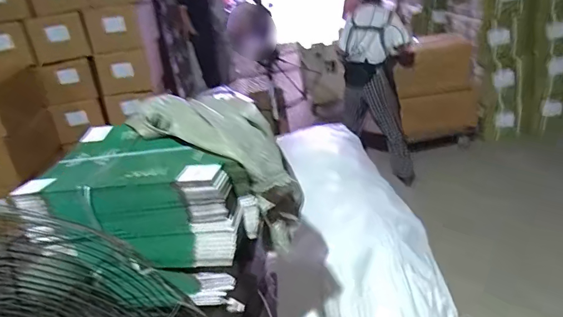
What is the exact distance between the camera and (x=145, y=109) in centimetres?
126.8

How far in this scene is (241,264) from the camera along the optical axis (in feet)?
3.762

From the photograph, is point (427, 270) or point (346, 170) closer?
point (427, 270)

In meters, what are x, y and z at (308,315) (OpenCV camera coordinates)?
(0.101, 0.590, 1.654)

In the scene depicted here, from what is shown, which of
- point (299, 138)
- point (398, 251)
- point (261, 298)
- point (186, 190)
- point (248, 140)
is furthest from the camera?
point (299, 138)

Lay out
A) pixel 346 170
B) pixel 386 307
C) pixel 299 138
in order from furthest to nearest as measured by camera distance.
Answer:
pixel 299 138
pixel 346 170
pixel 386 307

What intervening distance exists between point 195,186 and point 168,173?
119 millimetres

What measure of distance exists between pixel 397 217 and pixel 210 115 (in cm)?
116.7

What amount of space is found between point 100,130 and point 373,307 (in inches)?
45.29

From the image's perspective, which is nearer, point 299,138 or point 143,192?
point 143,192

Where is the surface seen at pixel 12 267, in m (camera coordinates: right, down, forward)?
(-0.498, 0.201, 0.815)

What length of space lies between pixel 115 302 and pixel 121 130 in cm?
48.0

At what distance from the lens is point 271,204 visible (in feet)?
3.627

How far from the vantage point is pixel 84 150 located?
126.6cm

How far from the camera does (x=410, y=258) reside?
73.00 inches

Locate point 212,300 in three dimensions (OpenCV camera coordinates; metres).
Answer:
(-0.171, 0.349, 1.084)

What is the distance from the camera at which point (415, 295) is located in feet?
5.726

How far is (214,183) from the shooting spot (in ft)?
3.250

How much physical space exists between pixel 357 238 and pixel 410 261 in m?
0.245

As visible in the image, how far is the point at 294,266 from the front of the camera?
1795 millimetres

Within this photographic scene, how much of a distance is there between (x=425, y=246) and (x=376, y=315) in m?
0.507

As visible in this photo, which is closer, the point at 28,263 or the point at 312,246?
the point at 28,263

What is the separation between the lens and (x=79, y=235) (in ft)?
3.029
